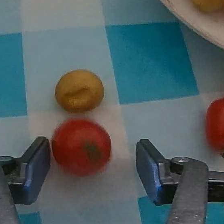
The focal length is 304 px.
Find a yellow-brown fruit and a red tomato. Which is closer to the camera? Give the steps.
Yellow-brown fruit: at (79, 91), depth ≈ 16.5 cm
Red tomato: at (82, 146), depth ≈ 13.9 cm
Compare the depths: 13.9 < 16.5
Closer: red tomato
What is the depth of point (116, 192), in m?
0.16
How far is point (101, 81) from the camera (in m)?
0.17
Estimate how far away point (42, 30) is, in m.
0.20
